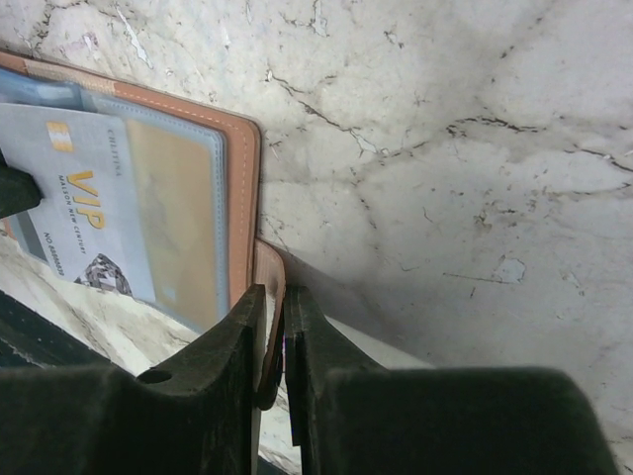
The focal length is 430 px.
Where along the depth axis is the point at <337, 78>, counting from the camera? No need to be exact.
The point at <337, 78> sits about 0.11 m away.
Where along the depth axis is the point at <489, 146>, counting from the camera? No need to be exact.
The point at <489, 146> sits about 0.10 m away.
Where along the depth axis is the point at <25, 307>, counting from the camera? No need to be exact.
The point at <25, 307> sits about 0.29 m away.
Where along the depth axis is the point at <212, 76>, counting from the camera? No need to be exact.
The point at <212, 76> sits about 0.12 m away.
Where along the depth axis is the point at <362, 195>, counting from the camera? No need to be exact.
The point at <362, 195> sits about 0.12 m away.
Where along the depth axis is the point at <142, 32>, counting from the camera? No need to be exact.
The point at <142, 32> sits about 0.13 m away.
